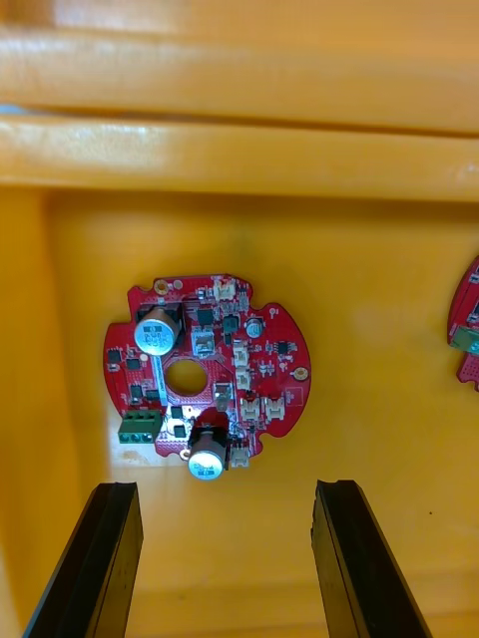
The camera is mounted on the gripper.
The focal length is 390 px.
Question: If you covered the left half of this photo with your hand, would most of the green terminal block near 142,426 still be visible? Answer in JSON.
Answer: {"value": "no"}

Question: Cutting the print down the middle and keeping only the right piece, would you still have most of the yellow bin near 349,171? Answer in JSON.
Answer: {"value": "yes"}

